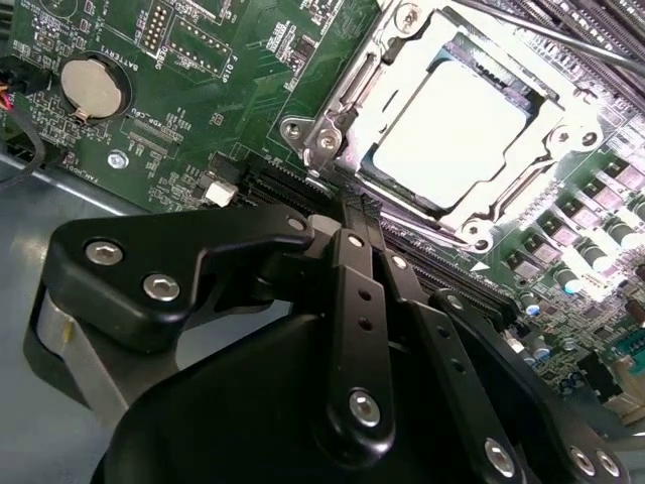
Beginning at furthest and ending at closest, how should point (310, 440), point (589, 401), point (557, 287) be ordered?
point (589, 401)
point (557, 287)
point (310, 440)

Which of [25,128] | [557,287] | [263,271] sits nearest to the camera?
[263,271]

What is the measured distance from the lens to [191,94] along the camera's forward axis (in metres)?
0.141

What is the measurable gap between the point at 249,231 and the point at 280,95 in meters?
0.064

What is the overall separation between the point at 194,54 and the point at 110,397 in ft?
0.369

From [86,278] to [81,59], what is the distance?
0.327 feet

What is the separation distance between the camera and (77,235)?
0.073 m

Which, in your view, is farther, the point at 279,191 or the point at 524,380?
the point at 279,191

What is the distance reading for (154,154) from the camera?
154 mm

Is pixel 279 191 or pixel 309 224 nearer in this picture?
pixel 309 224

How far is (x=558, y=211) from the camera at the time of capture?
16.3 cm

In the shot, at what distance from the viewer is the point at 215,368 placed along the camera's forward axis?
66mm

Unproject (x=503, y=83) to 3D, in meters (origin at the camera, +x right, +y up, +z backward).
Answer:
(0.061, 0.053, -0.133)

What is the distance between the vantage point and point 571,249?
0.174 metres

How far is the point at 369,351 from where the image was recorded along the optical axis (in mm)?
75

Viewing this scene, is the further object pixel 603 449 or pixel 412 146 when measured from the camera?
pixel 412 146

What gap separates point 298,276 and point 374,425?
2.12 inches

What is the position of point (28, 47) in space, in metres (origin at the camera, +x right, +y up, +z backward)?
(-0.099, 0.065, -0.134)

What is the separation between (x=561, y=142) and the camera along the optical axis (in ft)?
0.459

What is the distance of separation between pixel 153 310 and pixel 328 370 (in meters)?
0.031

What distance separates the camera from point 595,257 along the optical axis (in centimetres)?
16.6

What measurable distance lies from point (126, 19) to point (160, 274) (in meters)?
0.101

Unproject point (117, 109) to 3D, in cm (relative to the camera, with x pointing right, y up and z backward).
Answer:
(-7.1, 4.6, -13.9)
